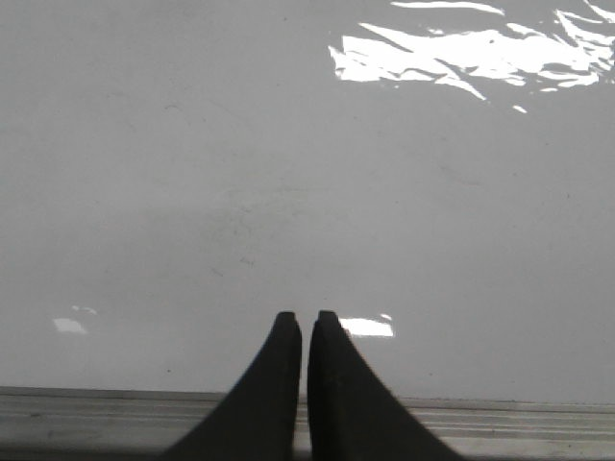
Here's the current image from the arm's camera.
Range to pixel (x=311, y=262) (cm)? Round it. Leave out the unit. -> 18
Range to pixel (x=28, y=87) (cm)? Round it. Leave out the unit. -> 19
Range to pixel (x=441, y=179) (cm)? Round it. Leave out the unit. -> 19
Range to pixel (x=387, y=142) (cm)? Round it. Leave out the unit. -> 19
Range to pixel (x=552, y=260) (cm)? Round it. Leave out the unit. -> 18
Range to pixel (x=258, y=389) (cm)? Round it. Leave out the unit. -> 8
